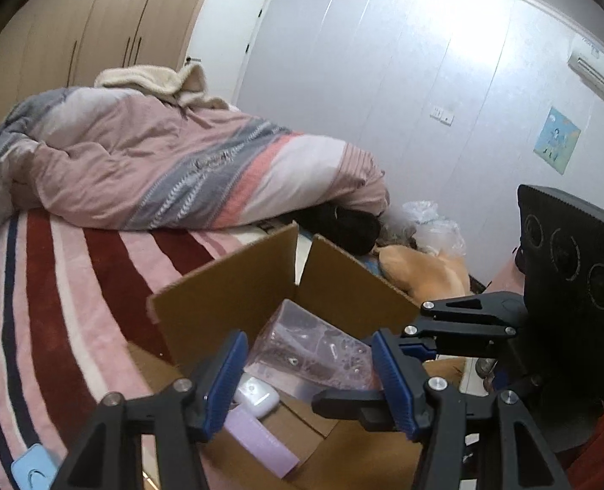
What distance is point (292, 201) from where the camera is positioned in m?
0.536

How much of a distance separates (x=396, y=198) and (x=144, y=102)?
71.33 inches

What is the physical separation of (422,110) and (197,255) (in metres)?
1.873

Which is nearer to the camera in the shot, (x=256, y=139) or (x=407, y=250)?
(x=407, y=250)

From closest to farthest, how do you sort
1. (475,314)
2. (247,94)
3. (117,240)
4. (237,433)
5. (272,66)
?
(475,314)
(237,433)
(117,240)
(272,66)
(247,94)

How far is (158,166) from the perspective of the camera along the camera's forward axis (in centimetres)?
49.4

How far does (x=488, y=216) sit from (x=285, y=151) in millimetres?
1660

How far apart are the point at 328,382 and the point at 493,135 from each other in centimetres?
197.4

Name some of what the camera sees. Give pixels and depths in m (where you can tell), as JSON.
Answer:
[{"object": "white rounded earbud case", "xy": [255, 396], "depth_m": 0.237}, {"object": "flat lilac box", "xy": [262, 443], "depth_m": 0.189}, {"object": "striped blanket", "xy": [35, 318]}, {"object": "open brown cardboard box", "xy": [235, 285], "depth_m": 0.197}]

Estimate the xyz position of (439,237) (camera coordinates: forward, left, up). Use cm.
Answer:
(44.3, -26.0, 1.8)

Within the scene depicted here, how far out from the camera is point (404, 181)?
1847 mm

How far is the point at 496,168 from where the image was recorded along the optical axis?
1.373 m

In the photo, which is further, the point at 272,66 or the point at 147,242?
the point at 272,66

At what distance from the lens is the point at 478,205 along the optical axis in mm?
1534

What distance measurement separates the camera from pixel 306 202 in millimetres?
549

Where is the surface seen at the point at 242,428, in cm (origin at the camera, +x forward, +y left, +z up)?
(19.9, 5.9, -17.5)

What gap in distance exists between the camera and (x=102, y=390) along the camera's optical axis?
0.195 metres

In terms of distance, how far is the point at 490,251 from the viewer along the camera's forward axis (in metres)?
1.548
